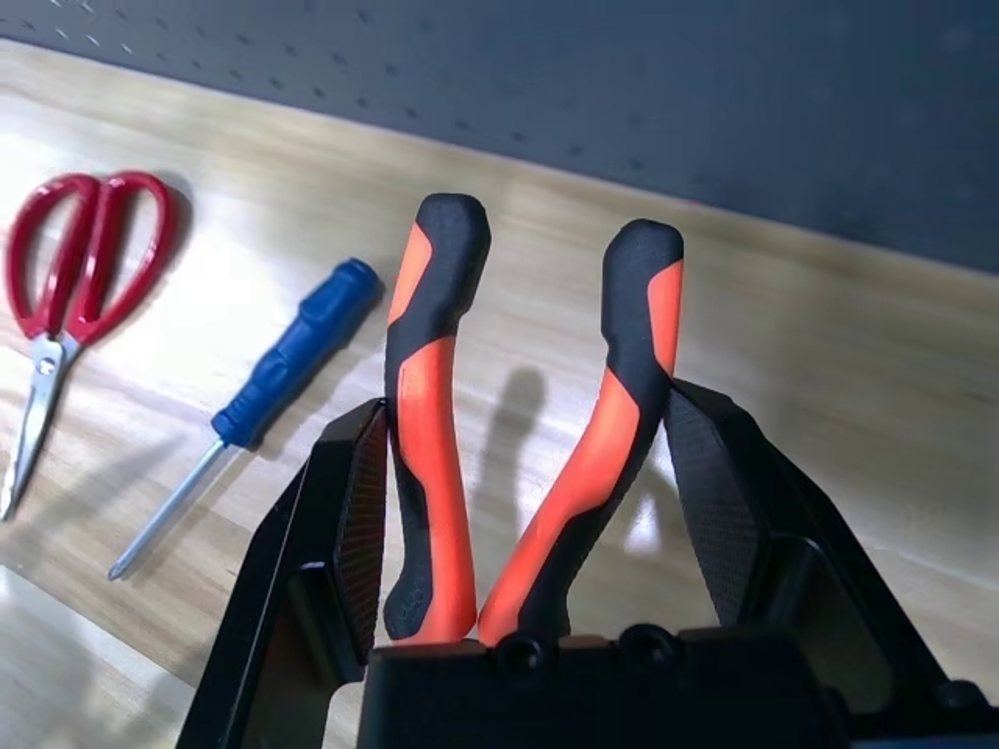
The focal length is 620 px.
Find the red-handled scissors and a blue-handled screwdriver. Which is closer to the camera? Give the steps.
Red-handled scissors: pixel (67, 319), depth ≈ 28.3 cm
Blue-handled screwdriver: pixel (331, 312), depth ≈ 24.4 cm
Comparison: 24.4 < 28.3
Closer: blue-handled screwdriver
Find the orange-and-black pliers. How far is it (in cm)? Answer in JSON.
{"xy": [431, 607], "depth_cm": 12.0}
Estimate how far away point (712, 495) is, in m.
0.102
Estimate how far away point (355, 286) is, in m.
0.247
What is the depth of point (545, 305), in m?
0.246
